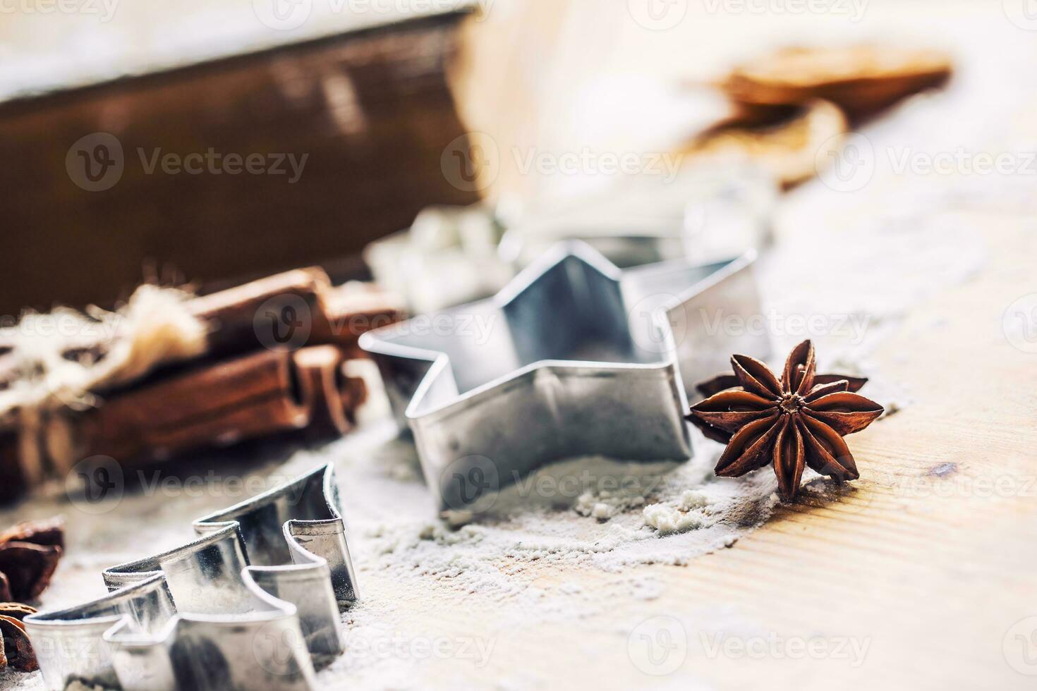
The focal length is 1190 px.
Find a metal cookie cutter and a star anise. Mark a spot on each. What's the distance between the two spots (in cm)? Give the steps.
Metal cookie cutter: pixel (562, 366), depth ≈ 18.8 cm
Star anise: pixel (784, 419), depth ≈ 17.5 cm
Difference in the image plane ≈ 3.3 cm
Depth difference = 18.8 − 17.5 = 1.3 cm
Total distance = √(difference in the image plane² + depth difference²) = √(3.3² + 1.3²) = 3.5 cm
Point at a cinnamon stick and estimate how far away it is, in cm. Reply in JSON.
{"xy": [201, 408], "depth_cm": 22.0}
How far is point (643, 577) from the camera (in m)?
0.162
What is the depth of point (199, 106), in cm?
28.2
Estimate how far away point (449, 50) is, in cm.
28.2
